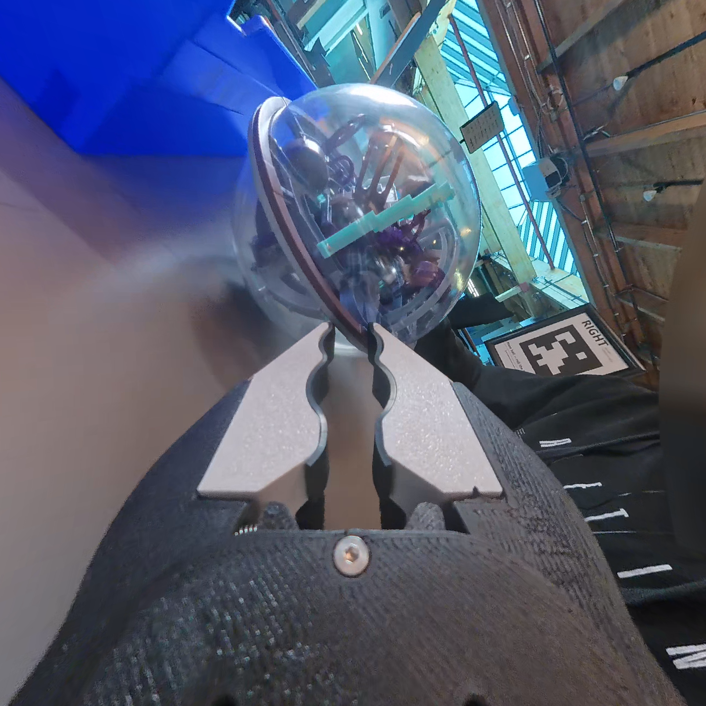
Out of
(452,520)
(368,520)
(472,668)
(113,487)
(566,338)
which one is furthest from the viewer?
(566,338)

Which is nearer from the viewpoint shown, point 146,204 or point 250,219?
point 250,219

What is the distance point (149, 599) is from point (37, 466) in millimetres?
67

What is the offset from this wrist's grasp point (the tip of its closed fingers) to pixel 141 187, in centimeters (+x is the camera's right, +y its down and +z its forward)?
(-12.0, -7.9, 1.5)

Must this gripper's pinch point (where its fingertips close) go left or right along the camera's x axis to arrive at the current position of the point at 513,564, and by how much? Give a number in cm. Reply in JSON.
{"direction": "right", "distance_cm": 2.7}

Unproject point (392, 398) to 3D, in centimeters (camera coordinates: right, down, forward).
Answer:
(1.2, 1.4, 8.9)

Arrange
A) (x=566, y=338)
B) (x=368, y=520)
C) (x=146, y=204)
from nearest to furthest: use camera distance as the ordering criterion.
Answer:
(x=146, y=204), (x=368, y=520), (x=566, y=338)

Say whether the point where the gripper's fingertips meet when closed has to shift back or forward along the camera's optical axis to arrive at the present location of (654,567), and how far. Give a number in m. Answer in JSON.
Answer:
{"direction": "forward", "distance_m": 0.085}

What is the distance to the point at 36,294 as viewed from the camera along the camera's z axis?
0.10 metres

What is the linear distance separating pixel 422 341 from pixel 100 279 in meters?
0.43

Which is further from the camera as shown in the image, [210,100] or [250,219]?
[210,100]

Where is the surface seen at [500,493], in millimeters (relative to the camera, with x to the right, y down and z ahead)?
(32, 30, 64)

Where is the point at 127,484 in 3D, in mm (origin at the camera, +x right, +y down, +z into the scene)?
(-74, 43, 97)

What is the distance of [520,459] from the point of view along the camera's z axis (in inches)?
2.81

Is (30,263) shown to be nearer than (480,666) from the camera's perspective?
No

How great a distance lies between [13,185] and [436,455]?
0.18 meters

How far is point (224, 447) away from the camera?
0.07 metres

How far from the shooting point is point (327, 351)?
123 mm

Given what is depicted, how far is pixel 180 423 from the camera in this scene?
0.401ft

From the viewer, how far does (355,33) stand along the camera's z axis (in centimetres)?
465.5

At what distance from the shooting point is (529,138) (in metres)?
4.37

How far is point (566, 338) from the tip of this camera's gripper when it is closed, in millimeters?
949

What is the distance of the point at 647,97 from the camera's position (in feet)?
10.06

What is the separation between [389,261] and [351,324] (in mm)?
40

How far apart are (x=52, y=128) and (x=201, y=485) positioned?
0.18 m

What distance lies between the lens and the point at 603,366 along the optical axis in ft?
2.58

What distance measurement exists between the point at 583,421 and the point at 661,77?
4523 mm
